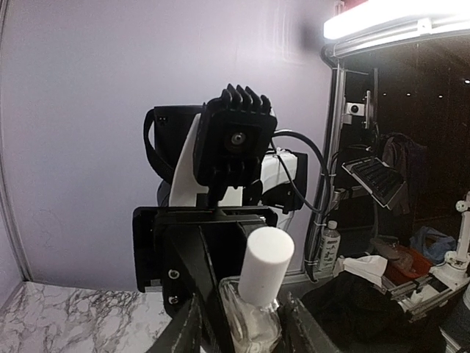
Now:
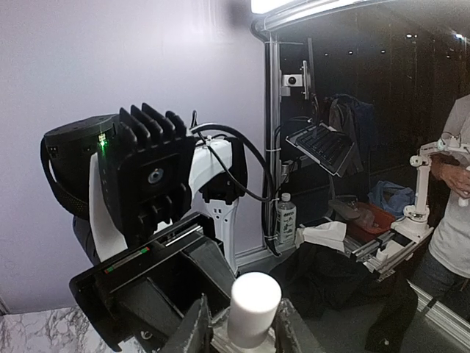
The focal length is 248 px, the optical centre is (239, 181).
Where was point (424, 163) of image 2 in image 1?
[469, 209]
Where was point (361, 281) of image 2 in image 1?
[393, 319]
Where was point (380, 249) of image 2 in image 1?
[415, 291]
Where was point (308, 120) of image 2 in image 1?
[367, 149]
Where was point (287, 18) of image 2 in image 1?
[356, 46]
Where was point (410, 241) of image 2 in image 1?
[447, 288]
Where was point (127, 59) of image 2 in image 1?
[201, 64]
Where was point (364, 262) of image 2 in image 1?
[398, 302]
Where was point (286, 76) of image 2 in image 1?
[349, 104]
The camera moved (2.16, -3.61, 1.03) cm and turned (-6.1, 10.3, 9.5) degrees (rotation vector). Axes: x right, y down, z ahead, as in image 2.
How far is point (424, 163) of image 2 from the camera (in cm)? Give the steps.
Match in image 1: (469, 209)
Lens distortion: too large to triangulate
Depth by eye ≈ 77.0 cm
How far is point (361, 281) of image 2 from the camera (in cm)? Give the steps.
Match in image 1: (393, 319)
Lens distortion: too large to triangulate
Depth by eye ≈ 59.7 cm
